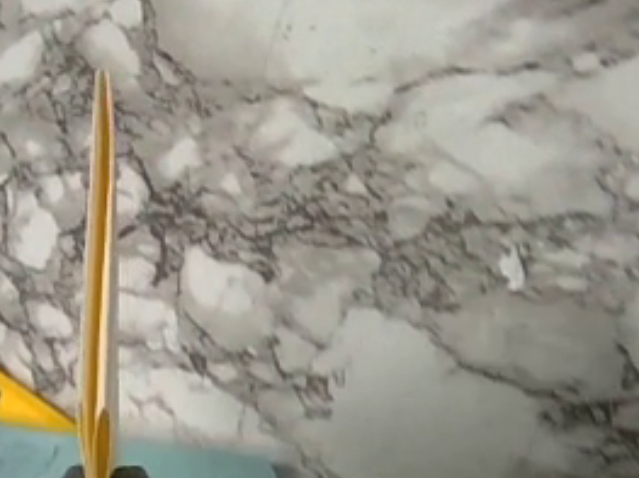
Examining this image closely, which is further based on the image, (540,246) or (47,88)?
(47,88)

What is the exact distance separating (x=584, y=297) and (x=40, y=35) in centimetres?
22.3

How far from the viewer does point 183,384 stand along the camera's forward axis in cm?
27.3

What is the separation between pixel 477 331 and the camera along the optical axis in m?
0.226

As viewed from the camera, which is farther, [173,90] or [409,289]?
[173,90]

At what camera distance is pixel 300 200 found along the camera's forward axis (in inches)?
10.34

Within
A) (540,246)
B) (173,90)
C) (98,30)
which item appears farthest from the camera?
(98,30)

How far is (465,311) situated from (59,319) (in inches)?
5.71

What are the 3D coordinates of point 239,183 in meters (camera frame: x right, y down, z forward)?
(-0.023, -0.016, 0.276)

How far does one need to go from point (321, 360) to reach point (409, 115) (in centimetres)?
6.5

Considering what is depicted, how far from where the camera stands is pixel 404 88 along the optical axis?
25.1 cm

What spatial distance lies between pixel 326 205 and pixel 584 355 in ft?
0.258

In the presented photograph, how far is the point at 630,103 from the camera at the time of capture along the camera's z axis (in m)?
0.218

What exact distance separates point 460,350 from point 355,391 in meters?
0.029

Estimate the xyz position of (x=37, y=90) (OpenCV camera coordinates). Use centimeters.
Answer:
(-10.1, -5.4, 34.0)

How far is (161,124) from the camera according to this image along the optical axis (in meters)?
0.300

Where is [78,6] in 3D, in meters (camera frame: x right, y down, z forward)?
(-0.084, -0.081, 0.335)

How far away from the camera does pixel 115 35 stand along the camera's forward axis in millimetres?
321

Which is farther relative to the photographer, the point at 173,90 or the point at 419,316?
the point at 173,90

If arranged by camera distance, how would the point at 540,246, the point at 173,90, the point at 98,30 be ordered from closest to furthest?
the point at 540,246
the point at 173,90
the point at 98,30

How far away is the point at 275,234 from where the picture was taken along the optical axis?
10.44 inches

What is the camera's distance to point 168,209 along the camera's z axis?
11.42 inches

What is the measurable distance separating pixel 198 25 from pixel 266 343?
0.104m
